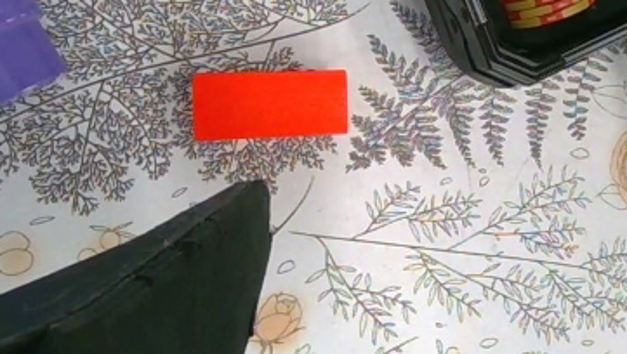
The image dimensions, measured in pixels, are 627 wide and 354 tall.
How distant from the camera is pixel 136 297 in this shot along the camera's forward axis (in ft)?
0.329

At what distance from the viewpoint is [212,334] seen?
0.416ft

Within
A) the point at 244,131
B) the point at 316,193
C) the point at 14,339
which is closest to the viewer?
the point at 14,339

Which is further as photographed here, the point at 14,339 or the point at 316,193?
the point at 316,193

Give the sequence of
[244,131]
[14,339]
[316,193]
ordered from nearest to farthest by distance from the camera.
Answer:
1. [14,339]
2. [244,131]
3. [316,193]

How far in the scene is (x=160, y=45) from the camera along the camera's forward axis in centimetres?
28.4

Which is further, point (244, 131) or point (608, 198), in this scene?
point (608, 198)

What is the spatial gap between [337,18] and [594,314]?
17.1 centimetres

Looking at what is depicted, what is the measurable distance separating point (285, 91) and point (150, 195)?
6.2 cm

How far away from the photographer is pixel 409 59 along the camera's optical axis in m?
0.298

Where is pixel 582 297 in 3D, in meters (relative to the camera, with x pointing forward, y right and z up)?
(0.318, 0.118, -0.054)

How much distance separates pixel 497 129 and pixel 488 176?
0.066 ft

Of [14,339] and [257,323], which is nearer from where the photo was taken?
[14,339]

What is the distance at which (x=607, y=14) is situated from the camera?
26.3 centimetres

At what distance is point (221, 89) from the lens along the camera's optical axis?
0.272 meters

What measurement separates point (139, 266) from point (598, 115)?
0.836 feet

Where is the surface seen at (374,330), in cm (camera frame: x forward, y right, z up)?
(30.6, 2.5, -6.1)

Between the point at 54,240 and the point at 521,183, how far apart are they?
0.178 metres

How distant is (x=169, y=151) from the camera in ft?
0.947

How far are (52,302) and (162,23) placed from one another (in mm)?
203

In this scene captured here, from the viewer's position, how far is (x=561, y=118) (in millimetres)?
309

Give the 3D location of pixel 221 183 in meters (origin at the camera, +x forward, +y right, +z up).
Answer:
(0.292, -0.032, -0.002)

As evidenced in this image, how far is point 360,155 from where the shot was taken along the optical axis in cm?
29.9
